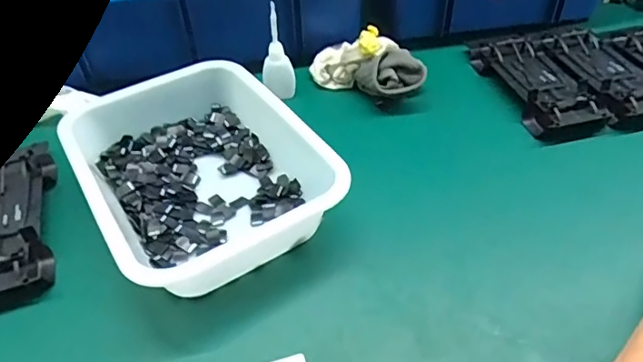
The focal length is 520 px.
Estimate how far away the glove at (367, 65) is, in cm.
59.6
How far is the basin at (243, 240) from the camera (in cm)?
47.0
